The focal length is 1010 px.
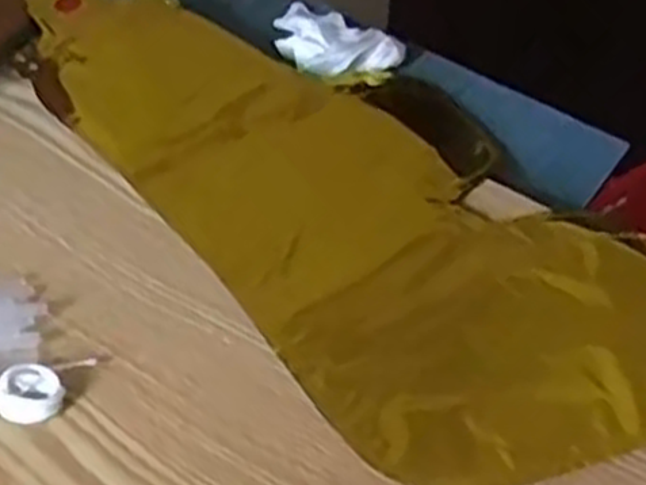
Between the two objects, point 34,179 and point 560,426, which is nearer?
point 560,426

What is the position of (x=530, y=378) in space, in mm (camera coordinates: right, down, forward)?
(94, 62, 456)

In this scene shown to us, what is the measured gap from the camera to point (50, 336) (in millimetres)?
465

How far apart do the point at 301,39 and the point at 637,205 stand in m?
0.486

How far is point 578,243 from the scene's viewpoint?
507mm

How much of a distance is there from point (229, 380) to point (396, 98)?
0.251 meters

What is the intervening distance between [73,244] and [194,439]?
0.127 meters

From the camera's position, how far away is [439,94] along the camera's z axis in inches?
24.52

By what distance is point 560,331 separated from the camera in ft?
1.546

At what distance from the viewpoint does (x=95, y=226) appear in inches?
20.02

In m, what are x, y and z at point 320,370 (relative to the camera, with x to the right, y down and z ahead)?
(-0.001, 0.057, 0.452)

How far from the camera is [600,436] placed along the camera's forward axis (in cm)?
43.9

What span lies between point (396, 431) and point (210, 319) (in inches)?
4.04

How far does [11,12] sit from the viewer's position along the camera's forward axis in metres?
0.592

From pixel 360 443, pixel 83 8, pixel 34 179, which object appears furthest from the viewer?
pixel 83 8

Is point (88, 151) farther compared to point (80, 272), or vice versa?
point (88, 151)

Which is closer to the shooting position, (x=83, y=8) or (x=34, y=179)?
(x=34, y=179)

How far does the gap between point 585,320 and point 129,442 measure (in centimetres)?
21.5

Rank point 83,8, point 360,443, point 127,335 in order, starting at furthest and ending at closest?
point 83,8, point 127,335, point 360,443

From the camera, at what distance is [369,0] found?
181.9cm

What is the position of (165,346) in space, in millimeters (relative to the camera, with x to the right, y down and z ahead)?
(-71, 47, 463)

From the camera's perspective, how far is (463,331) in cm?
47.3

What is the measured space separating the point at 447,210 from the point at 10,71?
26.6 centimetres
